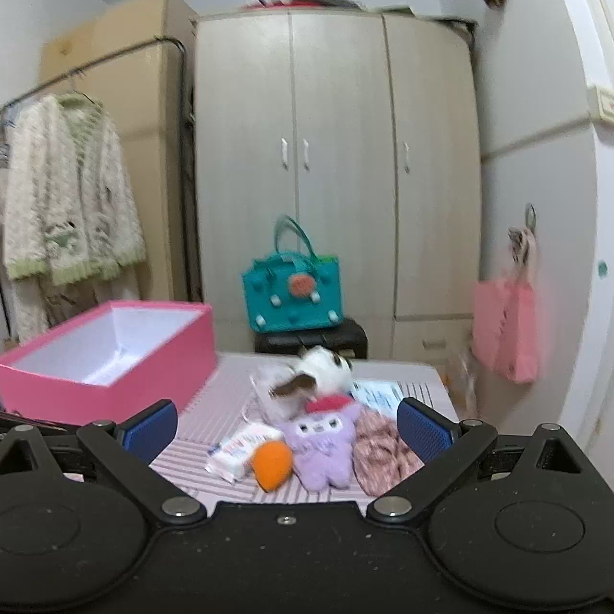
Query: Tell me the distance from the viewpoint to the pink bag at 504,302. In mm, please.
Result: Approx. 923 mm
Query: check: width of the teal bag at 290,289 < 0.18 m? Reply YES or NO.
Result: NO
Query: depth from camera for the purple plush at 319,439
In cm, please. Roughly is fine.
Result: Approx. 34 cm
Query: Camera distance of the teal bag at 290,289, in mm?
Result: Approx. 1039 mm
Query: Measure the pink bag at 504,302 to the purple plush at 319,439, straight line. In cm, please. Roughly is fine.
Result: Approx. 86 cm
